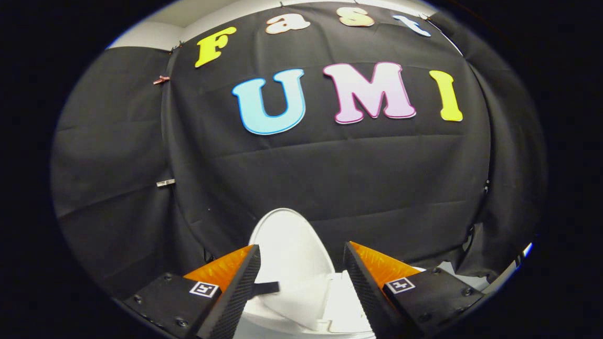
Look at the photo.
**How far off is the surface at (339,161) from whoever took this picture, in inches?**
Around 26.1 inches.

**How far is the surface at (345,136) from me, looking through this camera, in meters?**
0.635 meters or so.

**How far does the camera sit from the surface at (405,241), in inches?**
Looks like 28.8 inches.

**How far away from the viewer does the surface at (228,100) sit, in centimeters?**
63.9 centimeters or so.

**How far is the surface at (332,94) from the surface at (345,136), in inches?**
Straight line: 7.9 inches.

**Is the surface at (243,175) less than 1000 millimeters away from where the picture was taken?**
yep

